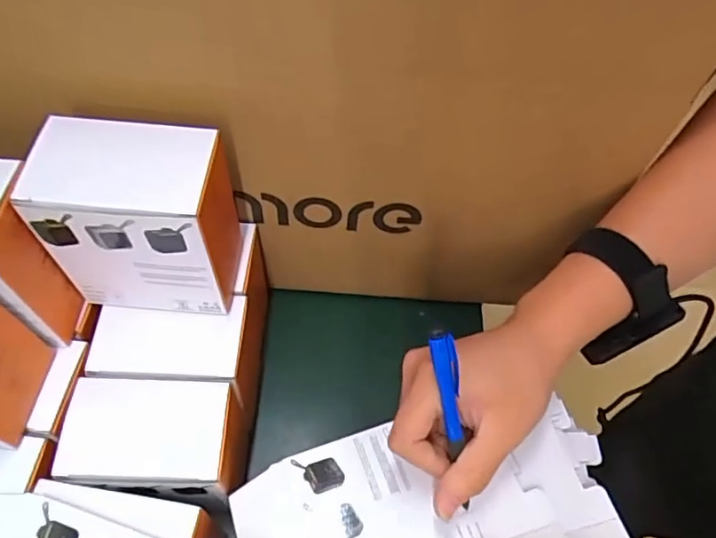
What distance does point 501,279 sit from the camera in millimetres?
484

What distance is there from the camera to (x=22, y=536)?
0.988 feet

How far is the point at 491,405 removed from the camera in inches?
12.96

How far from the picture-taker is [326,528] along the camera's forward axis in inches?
13.58

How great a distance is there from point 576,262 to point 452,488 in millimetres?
165

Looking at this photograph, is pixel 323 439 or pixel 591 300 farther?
pixel 323 439

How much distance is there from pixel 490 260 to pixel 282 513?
255 mm

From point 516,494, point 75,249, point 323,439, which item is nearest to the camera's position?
point 75,249

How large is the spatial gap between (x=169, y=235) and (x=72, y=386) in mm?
131

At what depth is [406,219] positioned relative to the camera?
0.422 metres

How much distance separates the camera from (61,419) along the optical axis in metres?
0.345

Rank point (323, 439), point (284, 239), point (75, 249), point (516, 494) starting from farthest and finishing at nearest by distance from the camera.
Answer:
point (323, 439)
point (284, 239)
point (516, 494)
point (75, 249)

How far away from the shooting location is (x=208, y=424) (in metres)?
0.347

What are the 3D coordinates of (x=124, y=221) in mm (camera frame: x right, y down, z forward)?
(-123, -25, 296)

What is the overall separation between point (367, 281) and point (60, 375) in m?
0.253

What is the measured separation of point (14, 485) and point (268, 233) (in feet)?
0.767

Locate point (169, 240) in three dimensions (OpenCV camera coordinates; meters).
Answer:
(-0.104, -0.016, 0.310)

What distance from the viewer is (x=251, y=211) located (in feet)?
1.382

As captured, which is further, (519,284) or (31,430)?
(519,284)

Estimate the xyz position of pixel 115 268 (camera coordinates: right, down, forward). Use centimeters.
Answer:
(-14.7, 0.0, 33.8)

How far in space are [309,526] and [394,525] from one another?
2.09 inches

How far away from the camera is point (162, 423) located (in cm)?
34.4
